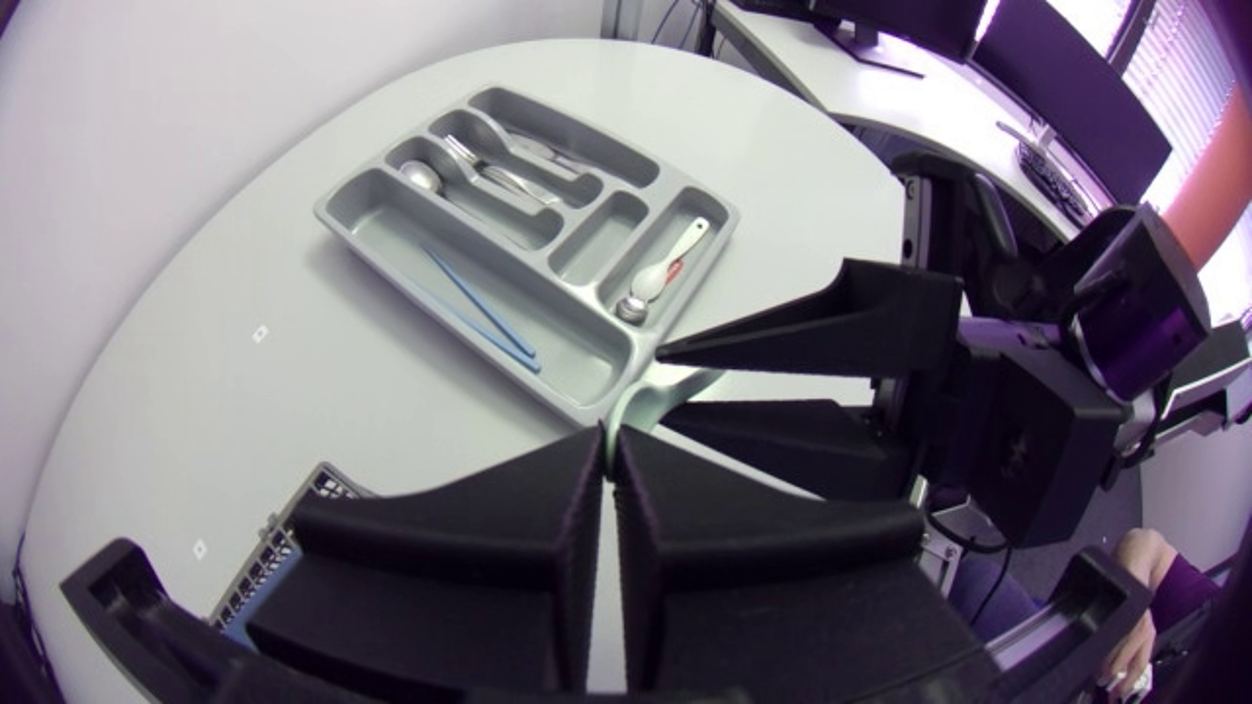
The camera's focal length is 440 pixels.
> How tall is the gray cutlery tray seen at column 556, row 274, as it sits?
About 55 mm.
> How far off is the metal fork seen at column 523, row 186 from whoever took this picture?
About 471 mm.
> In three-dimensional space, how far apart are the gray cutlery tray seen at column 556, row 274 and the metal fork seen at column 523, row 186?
About 158 mm.
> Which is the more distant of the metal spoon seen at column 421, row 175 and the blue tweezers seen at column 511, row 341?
The metal spoon.
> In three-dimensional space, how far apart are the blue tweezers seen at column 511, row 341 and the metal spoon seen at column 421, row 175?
About 227 mm.
